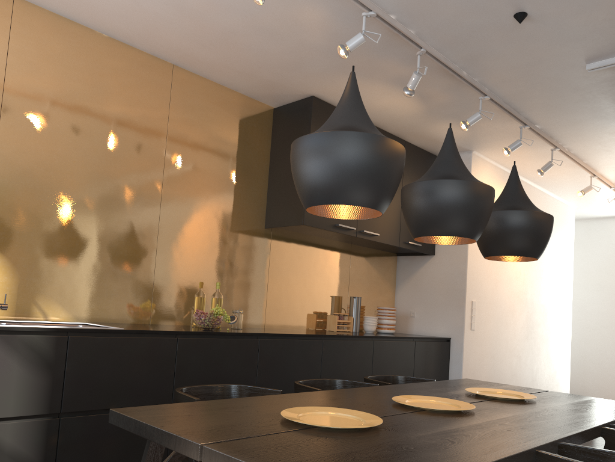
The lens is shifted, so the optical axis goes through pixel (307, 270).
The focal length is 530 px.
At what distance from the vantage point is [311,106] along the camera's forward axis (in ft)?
14.0

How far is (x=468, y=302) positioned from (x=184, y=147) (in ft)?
10.3

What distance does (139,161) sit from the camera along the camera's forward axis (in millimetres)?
3699

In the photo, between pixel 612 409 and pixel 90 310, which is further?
pixel 90 310

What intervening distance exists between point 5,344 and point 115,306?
112 centimetres

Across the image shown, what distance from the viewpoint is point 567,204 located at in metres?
7.34

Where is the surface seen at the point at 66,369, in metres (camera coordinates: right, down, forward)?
(-1.20, 0.49, 2.65)

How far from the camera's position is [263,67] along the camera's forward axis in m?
3.85

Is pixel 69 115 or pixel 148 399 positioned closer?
pixel 148 399

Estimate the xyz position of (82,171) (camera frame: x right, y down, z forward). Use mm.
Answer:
(-1448, -642, 3419)

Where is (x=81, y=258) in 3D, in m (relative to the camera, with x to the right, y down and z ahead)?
(-1.45, -0.08, 3.41)

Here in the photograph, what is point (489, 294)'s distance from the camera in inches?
222

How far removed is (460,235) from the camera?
225 cm

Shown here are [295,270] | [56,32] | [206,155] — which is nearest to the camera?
[56,32]

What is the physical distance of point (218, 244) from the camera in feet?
13.7

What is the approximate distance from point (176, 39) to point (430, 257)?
3315mm

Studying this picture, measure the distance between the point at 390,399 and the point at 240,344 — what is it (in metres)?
1.29

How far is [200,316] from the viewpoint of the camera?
136 inches

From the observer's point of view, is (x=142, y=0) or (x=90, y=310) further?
(x=90, y=310)

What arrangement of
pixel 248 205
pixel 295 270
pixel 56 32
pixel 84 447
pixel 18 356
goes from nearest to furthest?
pixel 18 356 → pixel 84 447 → pixel 56 32 → pixel 248 205 → pixel 295 270

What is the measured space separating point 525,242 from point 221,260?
233 centimetres

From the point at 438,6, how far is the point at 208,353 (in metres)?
2.41

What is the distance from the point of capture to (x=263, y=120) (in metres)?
4.52
